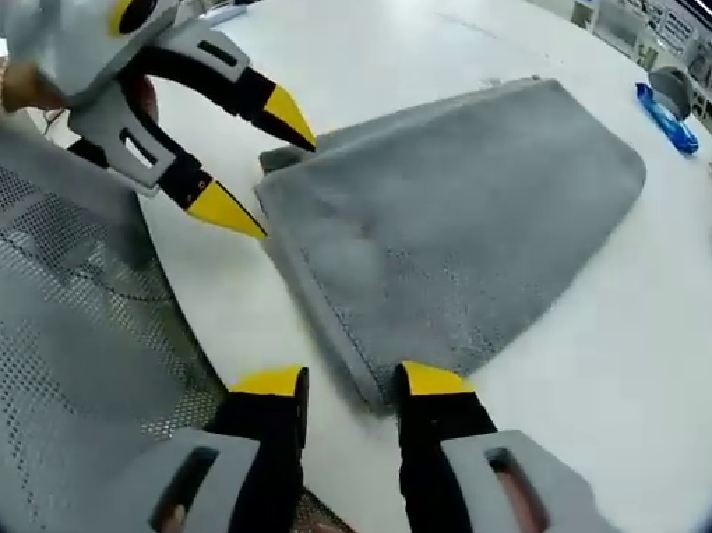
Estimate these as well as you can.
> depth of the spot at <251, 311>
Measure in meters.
about 0.164 m
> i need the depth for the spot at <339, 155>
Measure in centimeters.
about 19.1 cm
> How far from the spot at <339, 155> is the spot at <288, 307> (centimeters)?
about 10.6 cm
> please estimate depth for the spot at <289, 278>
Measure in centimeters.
about 17.3 cm
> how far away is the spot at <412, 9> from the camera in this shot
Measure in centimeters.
about 40.7 cm
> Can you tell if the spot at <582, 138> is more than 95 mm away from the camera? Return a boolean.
true
